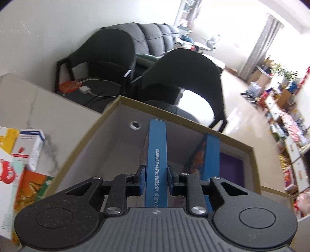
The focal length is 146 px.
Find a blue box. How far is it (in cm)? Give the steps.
Pixel: (157, 147)
Endpoints: (146, 163), (167, 163)
Apparent size = 167 - 146 = 21 px
Physical size ≈ 1.9 cm
Distance = focal length × physical size / apparent size = 146 × 1.9 / 21 = 13.2 cm
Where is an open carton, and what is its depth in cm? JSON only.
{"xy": [83, 141], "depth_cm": 15.3}
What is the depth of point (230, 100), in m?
2.341
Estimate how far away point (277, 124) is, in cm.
191.2
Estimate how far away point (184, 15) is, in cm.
284.2
